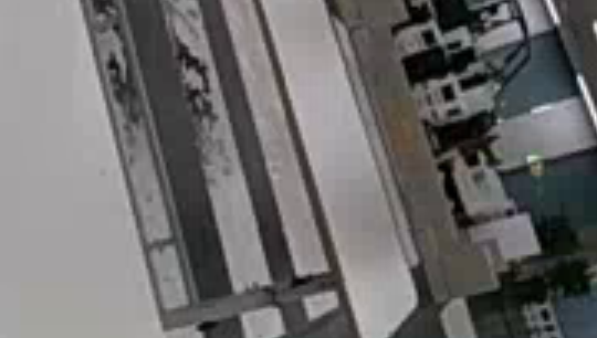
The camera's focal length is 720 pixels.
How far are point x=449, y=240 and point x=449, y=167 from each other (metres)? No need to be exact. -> It's about 1.98 m.
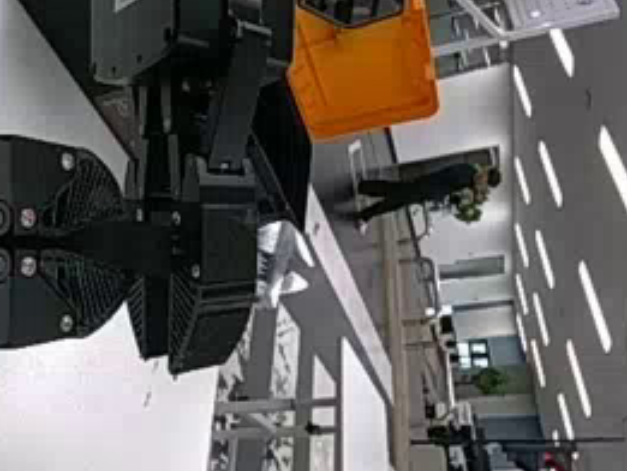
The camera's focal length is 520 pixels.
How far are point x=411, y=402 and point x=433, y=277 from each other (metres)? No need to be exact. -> It's about 3.06 m.
